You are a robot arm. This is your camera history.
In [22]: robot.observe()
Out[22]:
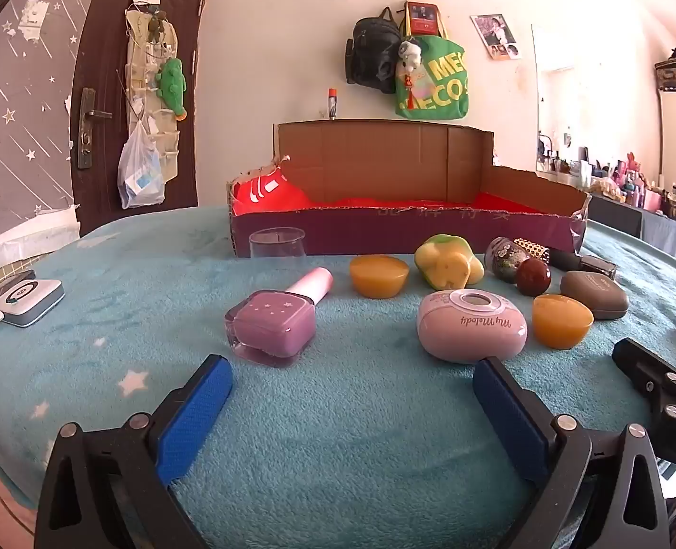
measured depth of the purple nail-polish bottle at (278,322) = 0.118m
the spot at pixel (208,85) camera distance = 1.137m
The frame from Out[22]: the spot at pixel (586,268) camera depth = 0.178m
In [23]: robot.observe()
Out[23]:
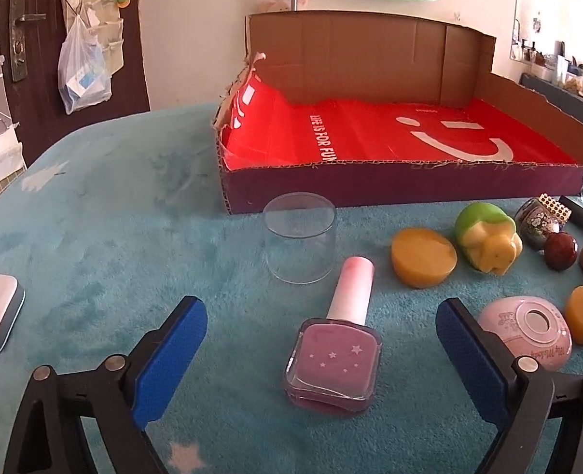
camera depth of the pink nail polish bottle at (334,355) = 0.104m
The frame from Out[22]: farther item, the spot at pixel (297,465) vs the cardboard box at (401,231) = the cardboard box at (401,231)
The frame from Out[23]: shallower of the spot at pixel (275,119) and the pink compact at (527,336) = the pink compact at (527,336)
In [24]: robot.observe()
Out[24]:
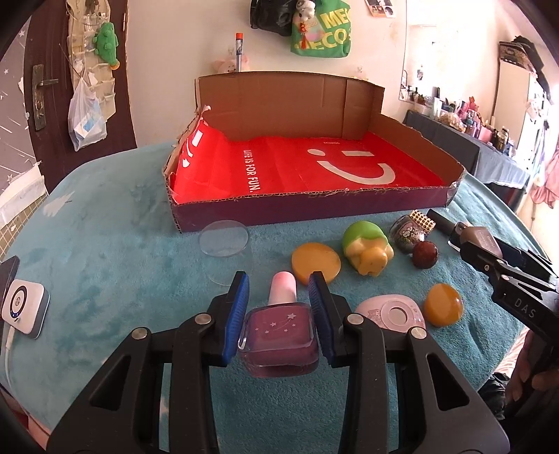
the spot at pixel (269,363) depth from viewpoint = 0.077m
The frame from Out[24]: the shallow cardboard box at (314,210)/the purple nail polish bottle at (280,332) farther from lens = the shallow cardboard box
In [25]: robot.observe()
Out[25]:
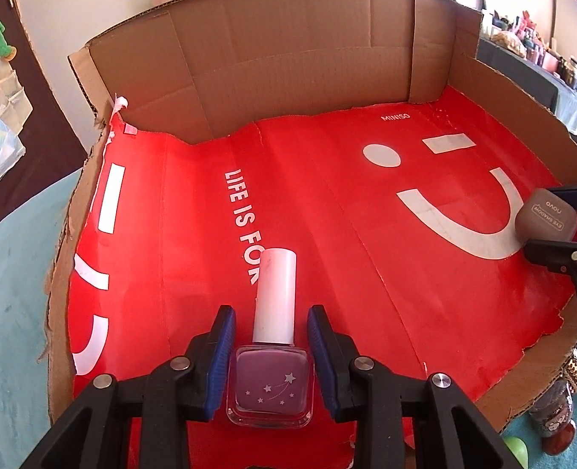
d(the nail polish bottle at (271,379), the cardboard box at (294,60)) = 0.227m
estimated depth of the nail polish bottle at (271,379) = 0.092m
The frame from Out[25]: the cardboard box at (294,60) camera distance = 0.188m
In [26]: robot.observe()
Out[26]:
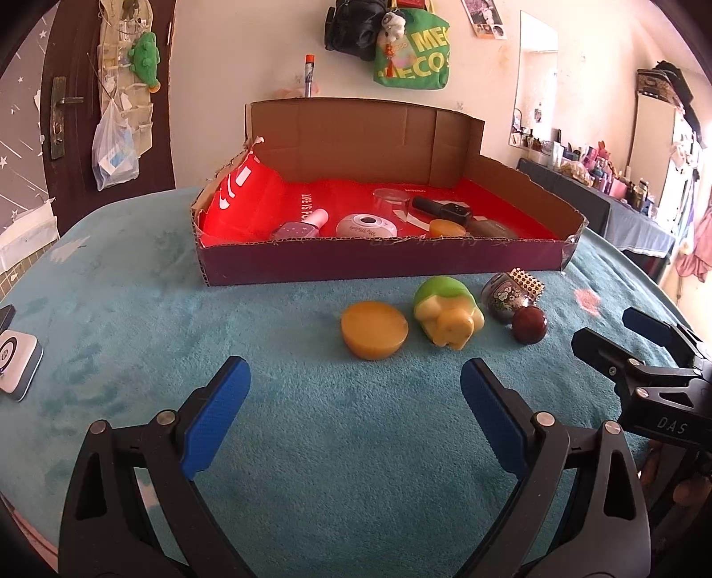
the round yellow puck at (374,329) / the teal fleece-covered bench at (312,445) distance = 0.069m
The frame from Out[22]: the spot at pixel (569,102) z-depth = 1.022m
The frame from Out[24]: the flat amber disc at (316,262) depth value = 0.155m
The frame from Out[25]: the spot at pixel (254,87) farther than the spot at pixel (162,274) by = 0.070m
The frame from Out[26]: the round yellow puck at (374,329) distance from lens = 0.146m
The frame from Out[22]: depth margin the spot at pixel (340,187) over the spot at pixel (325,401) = 0.369m
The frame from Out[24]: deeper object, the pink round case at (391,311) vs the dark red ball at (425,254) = the dark red ball
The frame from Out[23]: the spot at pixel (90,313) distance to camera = 0.139m
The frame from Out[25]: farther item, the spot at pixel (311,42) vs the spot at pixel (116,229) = the spot at pixel (311,42)
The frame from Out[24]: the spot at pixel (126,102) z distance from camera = 0.908m
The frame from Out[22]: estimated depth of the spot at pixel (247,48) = 1.058m
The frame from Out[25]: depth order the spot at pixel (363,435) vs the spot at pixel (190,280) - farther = the spot at pixel (190,280)
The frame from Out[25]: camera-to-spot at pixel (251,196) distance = 0.178m
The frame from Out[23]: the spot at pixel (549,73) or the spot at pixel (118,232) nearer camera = the spot at pixel (118,232)
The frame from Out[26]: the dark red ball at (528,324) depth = 0.152m
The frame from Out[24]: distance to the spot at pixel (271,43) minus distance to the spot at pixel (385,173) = 0.562m
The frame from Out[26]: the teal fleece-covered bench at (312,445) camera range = 0.105m
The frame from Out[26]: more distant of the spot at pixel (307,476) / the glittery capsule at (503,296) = the glittery capsule at (503,296)
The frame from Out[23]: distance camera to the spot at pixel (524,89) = 0.259m
